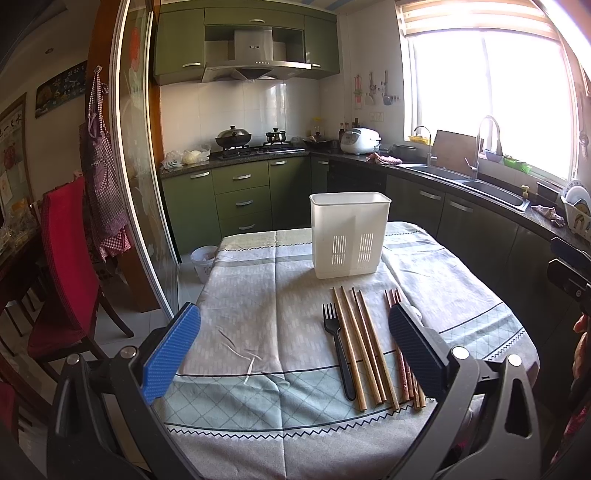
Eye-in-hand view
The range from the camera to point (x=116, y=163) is 60.5 centimeters.
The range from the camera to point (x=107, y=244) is 92.8 centimeters.
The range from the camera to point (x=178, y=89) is 159.2 centimeters.
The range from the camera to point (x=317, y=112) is 230.3 centimeters.
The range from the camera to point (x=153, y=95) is 139.4 centimeters.
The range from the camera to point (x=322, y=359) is 28.4 centimeters.
